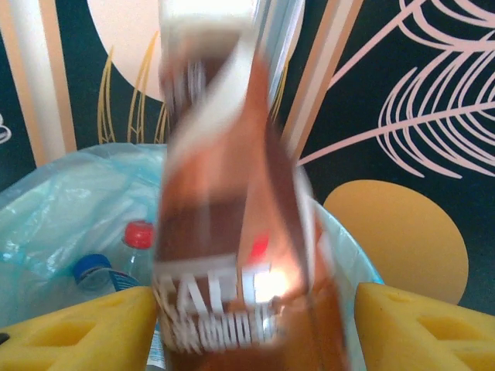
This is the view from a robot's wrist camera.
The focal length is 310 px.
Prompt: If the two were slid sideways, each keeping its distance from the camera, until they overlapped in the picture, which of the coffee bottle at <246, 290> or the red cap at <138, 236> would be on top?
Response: the coffee bottle

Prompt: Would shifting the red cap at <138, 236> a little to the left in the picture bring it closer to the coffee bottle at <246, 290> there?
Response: no

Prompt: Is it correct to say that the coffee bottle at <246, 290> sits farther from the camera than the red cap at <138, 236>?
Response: no

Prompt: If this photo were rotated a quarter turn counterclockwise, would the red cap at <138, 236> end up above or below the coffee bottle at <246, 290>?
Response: below

